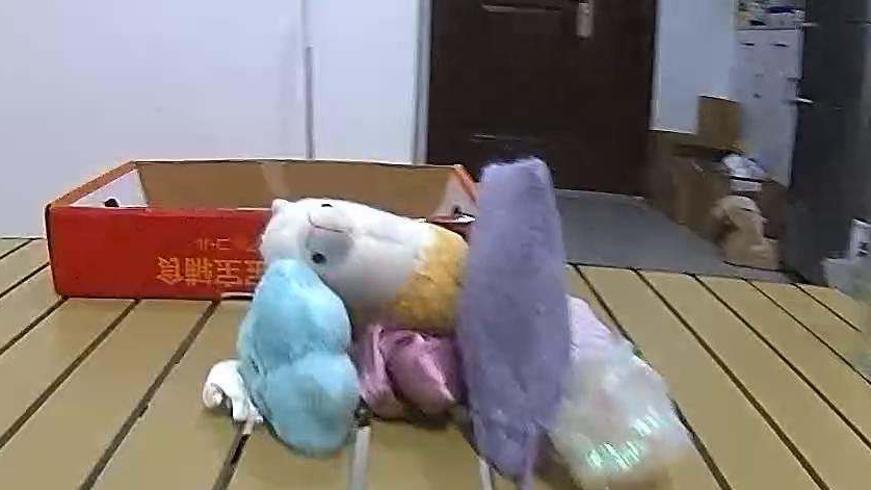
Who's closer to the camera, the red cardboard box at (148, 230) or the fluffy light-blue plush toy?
The fluffy light-blue plush toy.
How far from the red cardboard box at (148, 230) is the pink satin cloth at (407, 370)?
10.5 inches.
